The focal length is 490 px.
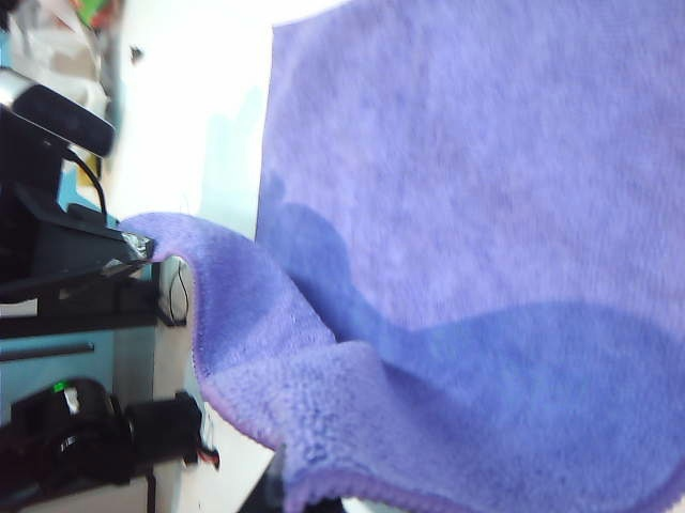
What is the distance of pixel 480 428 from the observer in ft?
0.636

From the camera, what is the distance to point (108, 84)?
715mm

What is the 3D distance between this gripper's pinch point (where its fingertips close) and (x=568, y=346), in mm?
115

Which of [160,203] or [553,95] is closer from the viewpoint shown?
[553,95]

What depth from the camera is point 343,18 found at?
0.887 ft

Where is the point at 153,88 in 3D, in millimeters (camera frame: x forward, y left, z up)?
(581, 232, 199)

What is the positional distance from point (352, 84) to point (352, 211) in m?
0.069

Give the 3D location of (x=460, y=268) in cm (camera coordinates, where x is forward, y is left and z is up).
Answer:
(21.1, -4.9, -0.6)

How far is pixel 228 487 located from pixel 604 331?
0.369m

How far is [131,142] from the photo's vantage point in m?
0.672

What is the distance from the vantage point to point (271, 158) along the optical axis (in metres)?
0.343

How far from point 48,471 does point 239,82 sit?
35.0 cm

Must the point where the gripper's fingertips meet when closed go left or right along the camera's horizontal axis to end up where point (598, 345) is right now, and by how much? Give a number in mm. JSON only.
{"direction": "right", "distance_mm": 93}

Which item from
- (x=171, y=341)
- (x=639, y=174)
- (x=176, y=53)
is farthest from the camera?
(x=171, y=341)

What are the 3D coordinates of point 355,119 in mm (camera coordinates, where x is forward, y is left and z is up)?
(267, -4, 75)

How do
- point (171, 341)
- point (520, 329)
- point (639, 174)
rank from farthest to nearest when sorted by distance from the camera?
point (171, 341) → point (520, 329) → point (639, 174)

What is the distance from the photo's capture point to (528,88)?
0.183 m

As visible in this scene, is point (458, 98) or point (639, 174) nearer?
point (639, 174)

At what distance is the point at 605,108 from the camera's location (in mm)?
161

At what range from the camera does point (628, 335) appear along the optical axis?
15.6 centimetres

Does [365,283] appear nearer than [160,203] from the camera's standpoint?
Yes

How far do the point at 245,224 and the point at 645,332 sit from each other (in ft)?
0.971

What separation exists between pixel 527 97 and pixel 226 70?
300 millimetres

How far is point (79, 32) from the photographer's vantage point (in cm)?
68.1

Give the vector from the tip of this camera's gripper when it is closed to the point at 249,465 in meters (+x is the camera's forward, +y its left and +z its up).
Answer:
(0.298, 0.071, -0.133)

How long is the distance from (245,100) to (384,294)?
8.52 inches

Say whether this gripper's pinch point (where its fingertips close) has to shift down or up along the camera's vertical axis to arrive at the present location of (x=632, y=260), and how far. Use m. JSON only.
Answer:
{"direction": "up", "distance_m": 0.036}
